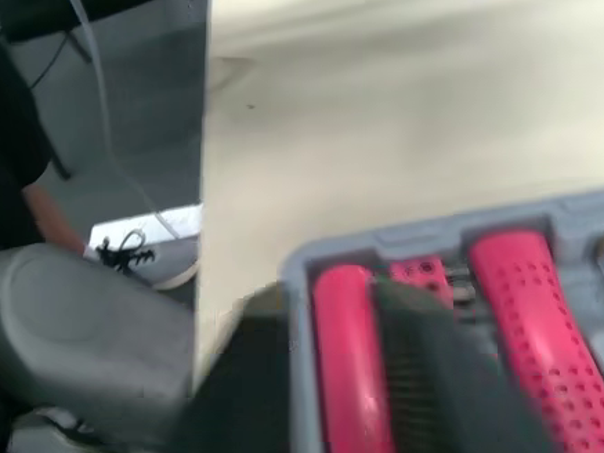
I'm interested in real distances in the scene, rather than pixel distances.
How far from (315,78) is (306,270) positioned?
4.77 inches

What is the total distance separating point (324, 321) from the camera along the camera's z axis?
153 millimetres

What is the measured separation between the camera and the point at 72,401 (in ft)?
0.97

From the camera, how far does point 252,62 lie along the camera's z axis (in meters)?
0.28

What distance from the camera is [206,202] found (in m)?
0.23

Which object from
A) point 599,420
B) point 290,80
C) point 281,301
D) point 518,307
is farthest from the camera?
point 290,80

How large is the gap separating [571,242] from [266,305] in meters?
0.12

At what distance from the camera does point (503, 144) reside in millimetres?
216

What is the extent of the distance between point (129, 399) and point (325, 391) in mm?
222

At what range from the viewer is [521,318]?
153mm

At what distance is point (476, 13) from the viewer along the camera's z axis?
0.888 ft

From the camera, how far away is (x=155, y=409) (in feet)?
1.11

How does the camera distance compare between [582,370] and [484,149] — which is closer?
[582,370]

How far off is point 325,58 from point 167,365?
0.21 metres

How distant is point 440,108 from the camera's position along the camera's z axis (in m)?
0.23

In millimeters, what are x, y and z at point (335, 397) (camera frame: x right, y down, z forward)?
(8, 43, 136)

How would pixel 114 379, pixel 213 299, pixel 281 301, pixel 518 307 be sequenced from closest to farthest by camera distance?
pixel 281 301
pixel 518 307
pixel 213 299
pixel 114 379

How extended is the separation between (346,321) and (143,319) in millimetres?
217

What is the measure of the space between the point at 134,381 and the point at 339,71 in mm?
214

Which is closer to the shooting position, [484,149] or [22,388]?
[484,149]

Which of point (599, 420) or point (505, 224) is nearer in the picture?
point (599, 420)

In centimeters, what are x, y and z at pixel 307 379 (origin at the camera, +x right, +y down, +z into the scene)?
(0.1, 4.0, 14.4)

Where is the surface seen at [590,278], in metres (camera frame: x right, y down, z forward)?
(0.088, 0.016, 0.168)
